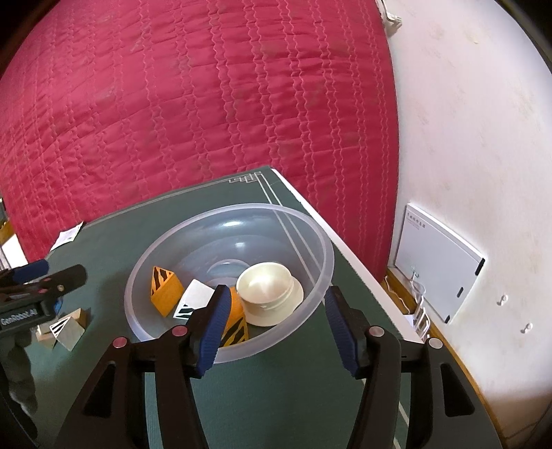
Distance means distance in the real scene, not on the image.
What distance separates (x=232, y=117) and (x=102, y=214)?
498 millimetres

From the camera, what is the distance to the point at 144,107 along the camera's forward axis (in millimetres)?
416

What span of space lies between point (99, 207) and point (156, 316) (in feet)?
1.84

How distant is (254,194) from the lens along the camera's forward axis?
42.2 cm

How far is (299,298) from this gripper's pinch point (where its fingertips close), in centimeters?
6.4

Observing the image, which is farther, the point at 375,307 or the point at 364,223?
the point at 364,223

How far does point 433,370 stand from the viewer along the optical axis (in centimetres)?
4.7

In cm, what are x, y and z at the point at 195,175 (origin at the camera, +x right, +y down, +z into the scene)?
(-22.7, -16.4, 54.9)

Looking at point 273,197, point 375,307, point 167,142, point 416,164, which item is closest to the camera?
point 375,307

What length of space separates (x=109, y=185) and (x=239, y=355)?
2.089ft

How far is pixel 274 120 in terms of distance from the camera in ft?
1.74

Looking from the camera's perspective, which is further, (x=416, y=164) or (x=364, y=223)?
(x=364, y=223)

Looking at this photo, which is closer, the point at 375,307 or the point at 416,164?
the point at 375,307

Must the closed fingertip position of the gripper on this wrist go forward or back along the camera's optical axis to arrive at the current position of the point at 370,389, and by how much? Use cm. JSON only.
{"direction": "back", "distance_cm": 8.3}

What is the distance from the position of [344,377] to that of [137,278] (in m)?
0.23

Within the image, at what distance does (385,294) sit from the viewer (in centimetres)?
18.1

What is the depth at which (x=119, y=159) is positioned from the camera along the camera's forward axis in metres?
0.46

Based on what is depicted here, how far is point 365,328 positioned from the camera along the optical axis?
0.251ft

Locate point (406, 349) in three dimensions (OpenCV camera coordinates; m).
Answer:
(0.053, 0.047, 0.065)

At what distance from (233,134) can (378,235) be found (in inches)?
27.05

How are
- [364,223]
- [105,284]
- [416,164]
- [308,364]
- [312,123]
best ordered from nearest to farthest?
[308,364]
[105,284]
[312,123]
[416,164]
[364,223]

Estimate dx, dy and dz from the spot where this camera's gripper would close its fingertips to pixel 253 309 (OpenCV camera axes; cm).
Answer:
(-2.0, 2.6, 4.0)

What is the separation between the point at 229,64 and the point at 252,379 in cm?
63.7

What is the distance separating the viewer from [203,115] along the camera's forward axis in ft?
1.56

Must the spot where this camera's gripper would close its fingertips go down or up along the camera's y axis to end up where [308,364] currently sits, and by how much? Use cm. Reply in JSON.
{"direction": "down", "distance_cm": 6.4}

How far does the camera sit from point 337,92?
1.694 feet

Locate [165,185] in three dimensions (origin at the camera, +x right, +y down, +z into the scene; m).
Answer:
(-0.317, -0.139, 0.537)
